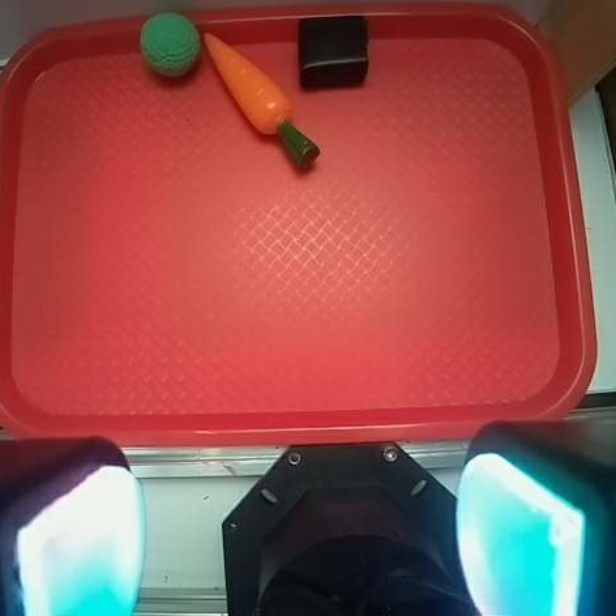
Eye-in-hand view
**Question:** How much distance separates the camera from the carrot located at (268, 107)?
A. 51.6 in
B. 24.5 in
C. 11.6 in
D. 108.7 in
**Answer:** C.

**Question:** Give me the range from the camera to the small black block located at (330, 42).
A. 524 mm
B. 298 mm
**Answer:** B.

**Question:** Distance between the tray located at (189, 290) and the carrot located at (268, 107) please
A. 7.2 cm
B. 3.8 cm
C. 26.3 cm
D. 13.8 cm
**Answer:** D.

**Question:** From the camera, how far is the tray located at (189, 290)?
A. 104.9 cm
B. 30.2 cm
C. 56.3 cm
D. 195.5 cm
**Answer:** B.

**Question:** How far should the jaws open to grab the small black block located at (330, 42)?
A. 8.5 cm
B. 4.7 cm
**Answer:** B.

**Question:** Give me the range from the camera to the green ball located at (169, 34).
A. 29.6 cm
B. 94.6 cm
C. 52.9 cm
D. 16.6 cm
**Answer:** A.

